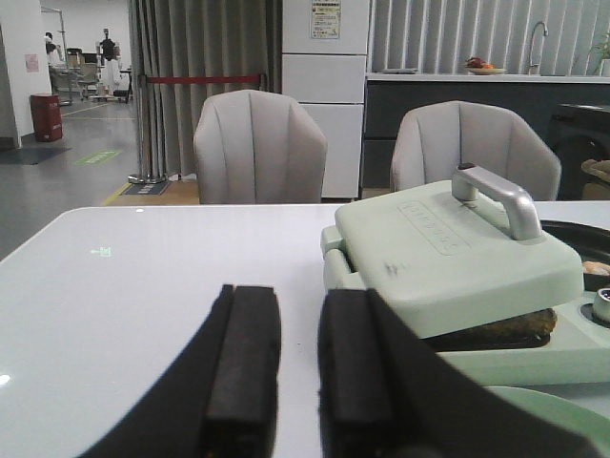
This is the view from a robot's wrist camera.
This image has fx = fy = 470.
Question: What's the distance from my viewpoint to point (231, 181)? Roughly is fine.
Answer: The depth is 171 cm.

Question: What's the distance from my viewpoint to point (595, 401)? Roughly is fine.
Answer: The depth is 40 cm.

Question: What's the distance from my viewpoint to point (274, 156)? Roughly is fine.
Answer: The depth is 176 cm.

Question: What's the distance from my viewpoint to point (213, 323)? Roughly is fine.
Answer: The depth is 9 cm.

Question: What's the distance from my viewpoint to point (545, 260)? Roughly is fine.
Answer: The depth is 36 cm.

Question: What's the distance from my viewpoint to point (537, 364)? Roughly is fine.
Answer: The depth is 37 cm.

